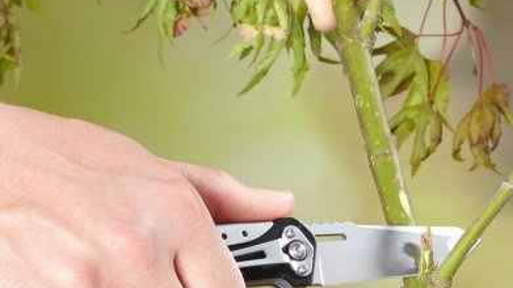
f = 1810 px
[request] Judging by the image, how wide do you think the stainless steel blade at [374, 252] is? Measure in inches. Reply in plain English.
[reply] Measured across, the stainless steel blade at [374, 252] comes to 0.8 inches.
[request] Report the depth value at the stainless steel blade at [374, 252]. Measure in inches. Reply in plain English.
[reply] In camera coordinates, the stainless steel blade at [374, 252] has a depth of 27.9 inches.
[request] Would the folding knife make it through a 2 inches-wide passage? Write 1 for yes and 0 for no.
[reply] 1
